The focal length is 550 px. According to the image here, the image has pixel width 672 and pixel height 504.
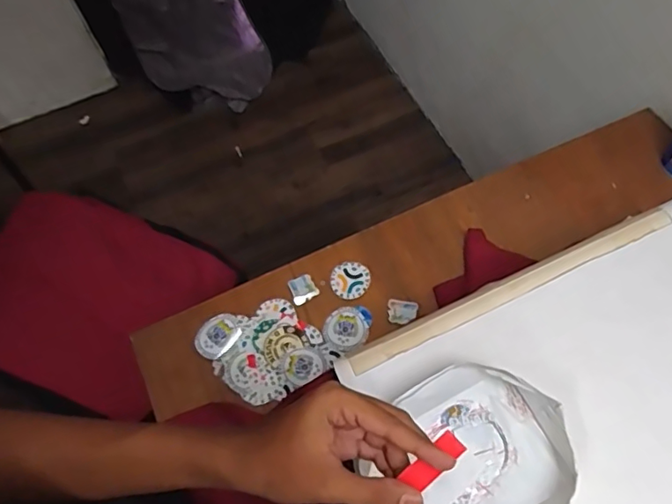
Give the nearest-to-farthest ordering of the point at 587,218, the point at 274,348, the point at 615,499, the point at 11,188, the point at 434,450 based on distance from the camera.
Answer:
1. the point at 434,450
2. the point at 615,499
3. the point at 274,348
4. the point at 587,218
5. the point at 11,188

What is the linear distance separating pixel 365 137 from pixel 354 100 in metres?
0.18

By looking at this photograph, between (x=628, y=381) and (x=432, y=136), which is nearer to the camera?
(x=628, y=381)

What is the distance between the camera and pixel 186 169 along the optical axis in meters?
1.86

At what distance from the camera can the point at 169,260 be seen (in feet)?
3.51

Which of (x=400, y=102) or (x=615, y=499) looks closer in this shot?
(x=615, y=499)

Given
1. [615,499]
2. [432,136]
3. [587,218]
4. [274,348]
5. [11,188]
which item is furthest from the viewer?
[432,136]

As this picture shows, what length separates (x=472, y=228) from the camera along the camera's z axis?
81.4 centimetres

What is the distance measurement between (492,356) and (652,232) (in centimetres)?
23.6

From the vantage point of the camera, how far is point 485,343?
1.951ft

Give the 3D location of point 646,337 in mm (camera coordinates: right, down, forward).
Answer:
(331, 91, 583)

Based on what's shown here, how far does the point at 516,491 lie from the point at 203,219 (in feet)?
4.74

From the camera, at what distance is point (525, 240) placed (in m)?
0.84

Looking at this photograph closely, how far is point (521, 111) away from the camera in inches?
69.61

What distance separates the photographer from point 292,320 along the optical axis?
2.583 feet

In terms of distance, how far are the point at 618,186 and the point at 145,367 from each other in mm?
751

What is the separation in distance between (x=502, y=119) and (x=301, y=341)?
4.287ft

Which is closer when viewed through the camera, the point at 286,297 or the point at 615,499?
the point at 615,499

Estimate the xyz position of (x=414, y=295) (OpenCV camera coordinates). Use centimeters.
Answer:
(11.1, 6.2, 78.7)

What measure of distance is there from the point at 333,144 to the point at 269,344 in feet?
4.07

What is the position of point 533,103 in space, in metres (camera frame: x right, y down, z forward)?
(0.627, -0.472, 1.763)

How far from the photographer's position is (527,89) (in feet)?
5.71

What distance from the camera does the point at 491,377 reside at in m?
0.56
